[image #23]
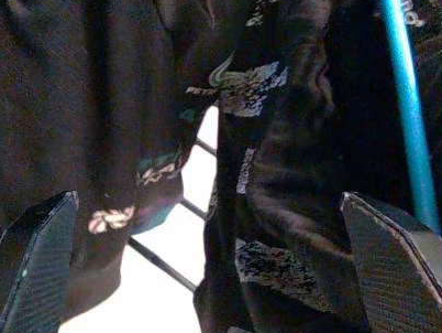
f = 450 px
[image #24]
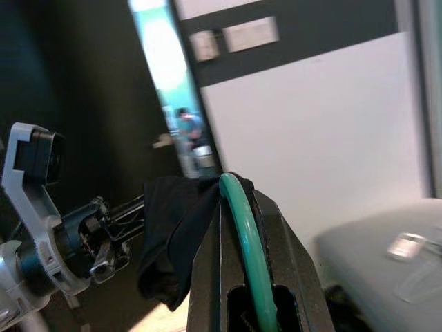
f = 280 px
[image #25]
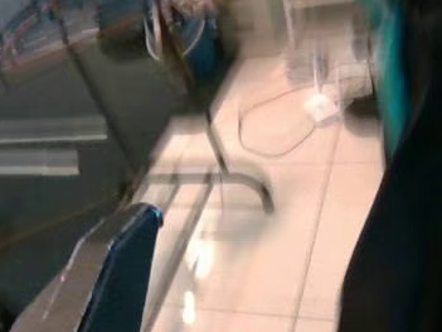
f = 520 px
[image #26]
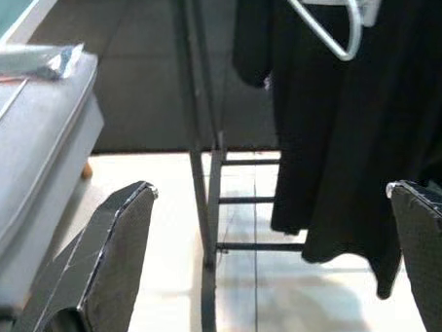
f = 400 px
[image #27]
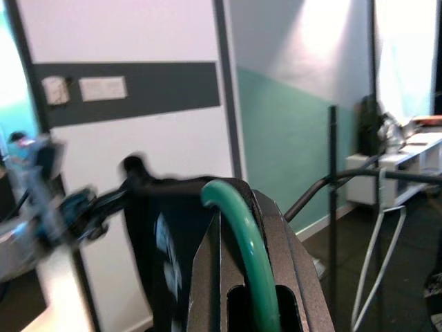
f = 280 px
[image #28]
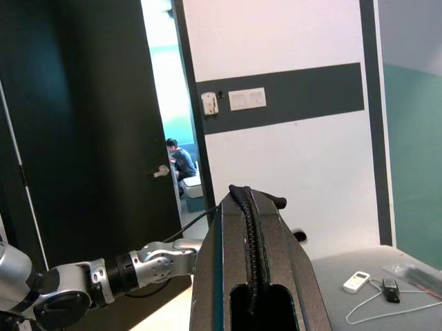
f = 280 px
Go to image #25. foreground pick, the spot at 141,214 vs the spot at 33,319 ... the spot at 33,319
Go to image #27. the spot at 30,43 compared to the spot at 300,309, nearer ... the spot at 300,309
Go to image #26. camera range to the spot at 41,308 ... 6.9 cm
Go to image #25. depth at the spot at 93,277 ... 7.9 cm
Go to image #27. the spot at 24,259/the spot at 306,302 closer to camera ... the spot at 306,302
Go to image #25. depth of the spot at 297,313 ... 110.7 cm
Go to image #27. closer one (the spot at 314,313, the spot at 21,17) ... the spot at 314,313
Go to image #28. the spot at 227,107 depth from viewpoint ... 108.5 cm
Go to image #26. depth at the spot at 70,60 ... 82.1 cm
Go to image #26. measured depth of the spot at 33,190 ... 66.5 cm
